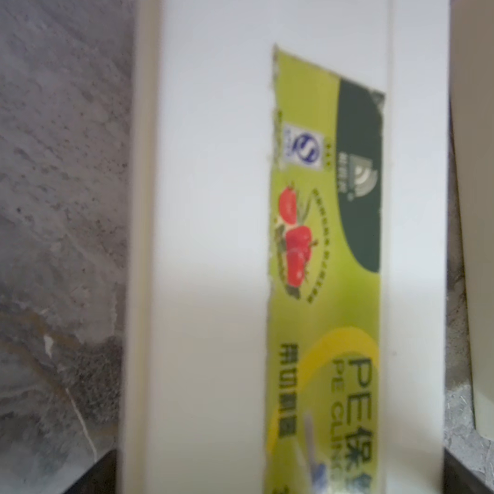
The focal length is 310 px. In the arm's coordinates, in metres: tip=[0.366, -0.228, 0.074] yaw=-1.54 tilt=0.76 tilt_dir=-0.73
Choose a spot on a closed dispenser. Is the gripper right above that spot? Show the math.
Closed dispenser: at (203, 236)
Where the gripper would land: (274, 459)
Error right in the picture ≈ -0.031 m
Error up in the picture ≈ 0.057 m
Picture right, in the arm's axes = (cos(yaw), sin(yaw)) = (cos(-1.54), sin(-1.54)) = (0.031, -1.000)
Picture up, in the arm's axes = (-sin(yaw), cos(yaw)) = (1.000, 0.031)
Move = error right · picture right + error up · picture up = -0.031 · (0.031, -1.000) + 0.057 · (1.000, 0.031) = (0.056, 0.033) m
New position = tip + move = (0.366, -0.228) + (0.056, 0.033) = (0.422, -0.195) m
Distance to move = √(0.056² + 0.033²) = 0.065 m
Lined up (within 0.02 m)? 0.065 ≥ 0.02, so no
